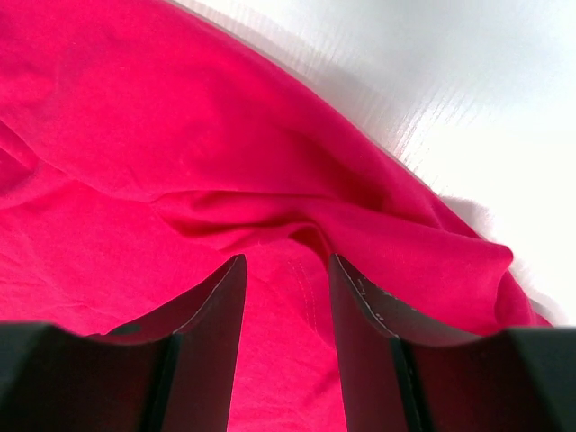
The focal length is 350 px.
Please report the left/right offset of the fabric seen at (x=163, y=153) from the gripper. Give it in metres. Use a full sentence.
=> Taken left-right from the claw, the fabric seen at (x=163, y=153) is located 0.064 m to the left.
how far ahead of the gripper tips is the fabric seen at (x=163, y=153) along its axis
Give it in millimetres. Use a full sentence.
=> In the pointing direction, the distance still to close between the jaws and the fabric seen at (x=163, y=153) is 61 mm.
